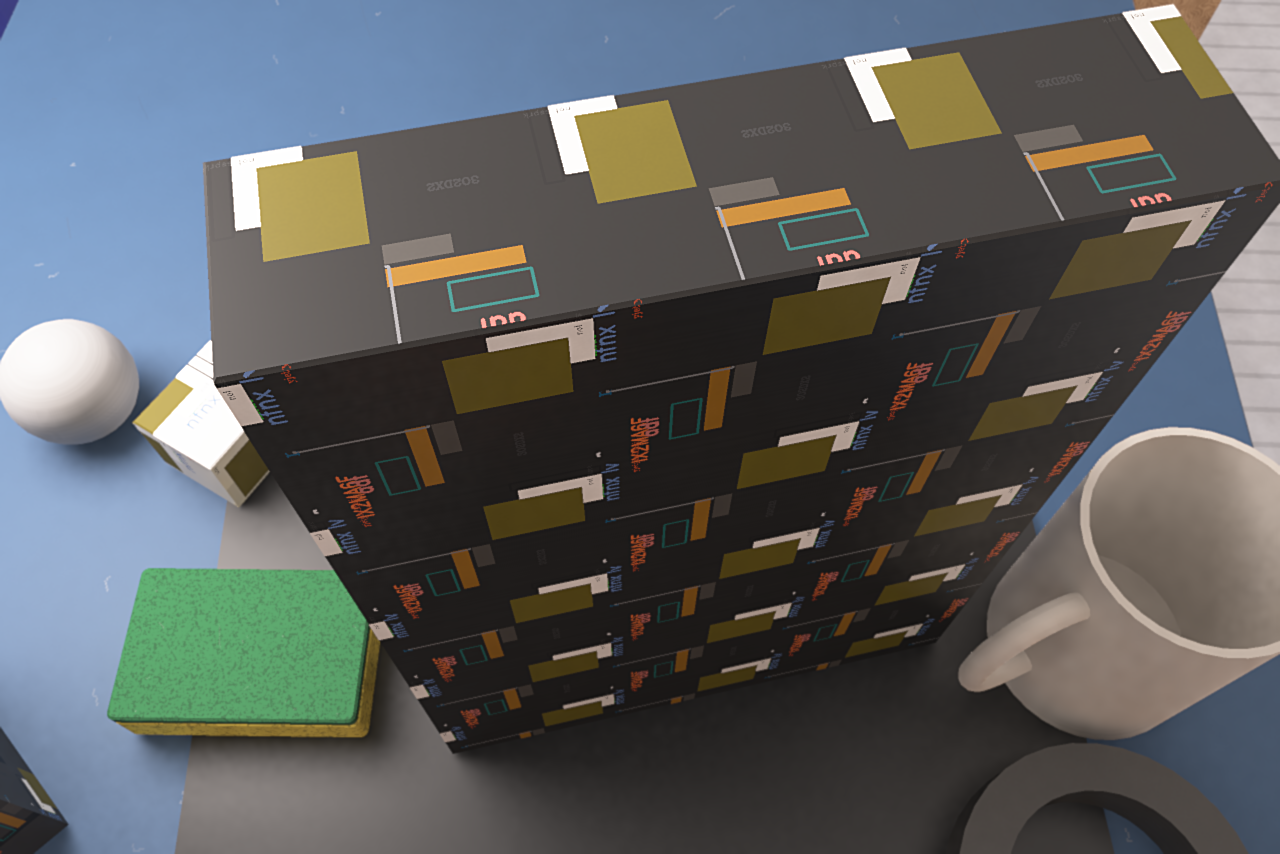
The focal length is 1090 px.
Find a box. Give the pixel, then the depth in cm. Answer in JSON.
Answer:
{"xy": [718, 351], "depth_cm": 21.7}

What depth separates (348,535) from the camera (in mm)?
250

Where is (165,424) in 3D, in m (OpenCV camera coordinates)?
(-0.205, -0.001, 0.468)

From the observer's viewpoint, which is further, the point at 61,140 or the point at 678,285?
the point at 61,140

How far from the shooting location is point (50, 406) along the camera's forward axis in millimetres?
469

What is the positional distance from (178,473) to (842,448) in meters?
0.353

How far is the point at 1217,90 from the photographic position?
8.78 inches

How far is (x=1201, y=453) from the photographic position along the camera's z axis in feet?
1.295

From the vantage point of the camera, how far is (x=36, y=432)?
479 millimetres

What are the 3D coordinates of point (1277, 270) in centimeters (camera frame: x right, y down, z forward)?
(96.5, -23.7, 164.3)

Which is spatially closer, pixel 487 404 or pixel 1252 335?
pixel 487 404

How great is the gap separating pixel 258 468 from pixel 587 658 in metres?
0.205

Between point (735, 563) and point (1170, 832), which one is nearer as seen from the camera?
point (735, 563)

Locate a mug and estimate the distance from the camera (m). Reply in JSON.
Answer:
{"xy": [1168, 560], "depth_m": 0.454}

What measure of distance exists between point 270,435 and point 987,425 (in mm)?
175

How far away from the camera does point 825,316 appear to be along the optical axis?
0.215 metres

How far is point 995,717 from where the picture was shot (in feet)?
1.472

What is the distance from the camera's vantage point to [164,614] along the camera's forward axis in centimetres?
44.1

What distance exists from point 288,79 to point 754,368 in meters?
0.498
